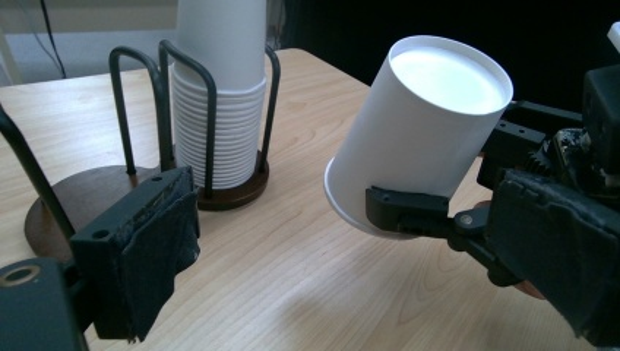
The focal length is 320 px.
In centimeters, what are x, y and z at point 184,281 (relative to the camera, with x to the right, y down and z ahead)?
(-9.1, 7.8, 23.2)

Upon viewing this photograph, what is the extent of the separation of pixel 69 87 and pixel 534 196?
0.486 metres

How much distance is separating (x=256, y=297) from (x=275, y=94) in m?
0.166

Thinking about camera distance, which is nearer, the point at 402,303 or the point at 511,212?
the point at 511,212

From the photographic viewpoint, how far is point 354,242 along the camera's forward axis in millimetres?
295

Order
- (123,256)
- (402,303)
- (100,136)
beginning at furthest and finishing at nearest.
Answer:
1. (100,136)
2. (402,303)
3. (123,256)

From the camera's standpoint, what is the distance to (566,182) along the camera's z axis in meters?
0.147

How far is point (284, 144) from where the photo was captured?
1.289ft

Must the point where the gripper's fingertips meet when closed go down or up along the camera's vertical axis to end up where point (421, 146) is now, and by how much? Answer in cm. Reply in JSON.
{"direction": "up", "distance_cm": 1.8}

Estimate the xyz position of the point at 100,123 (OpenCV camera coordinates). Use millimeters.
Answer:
(-232, -57, 350)

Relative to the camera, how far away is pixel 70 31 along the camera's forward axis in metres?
1.235

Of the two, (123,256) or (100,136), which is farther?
(100,136)

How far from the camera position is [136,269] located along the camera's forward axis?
67 millimetres

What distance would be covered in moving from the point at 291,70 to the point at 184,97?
14.25 inches

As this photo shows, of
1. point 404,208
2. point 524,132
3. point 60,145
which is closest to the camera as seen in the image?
point 404,208

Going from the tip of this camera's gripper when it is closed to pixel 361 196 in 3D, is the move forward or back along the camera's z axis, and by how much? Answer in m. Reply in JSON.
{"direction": "forward", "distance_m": 0.057}

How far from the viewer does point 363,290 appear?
10.13 inches

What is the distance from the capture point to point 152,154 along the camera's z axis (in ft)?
1.080

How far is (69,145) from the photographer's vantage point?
0.313 m

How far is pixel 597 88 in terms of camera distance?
131 millimetres

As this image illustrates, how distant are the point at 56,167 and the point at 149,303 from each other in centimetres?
29.2

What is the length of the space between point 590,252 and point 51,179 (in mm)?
354

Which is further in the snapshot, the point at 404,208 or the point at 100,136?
the point at 100,136

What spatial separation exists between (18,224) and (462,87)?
0.314 metres

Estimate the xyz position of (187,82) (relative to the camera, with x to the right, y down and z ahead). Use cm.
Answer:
(-8.9, -6.8, 23.2)

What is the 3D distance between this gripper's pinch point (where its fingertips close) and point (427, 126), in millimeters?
48

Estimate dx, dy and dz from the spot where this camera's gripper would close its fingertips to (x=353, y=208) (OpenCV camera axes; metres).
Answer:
(0.014, 0.012, 0.067)
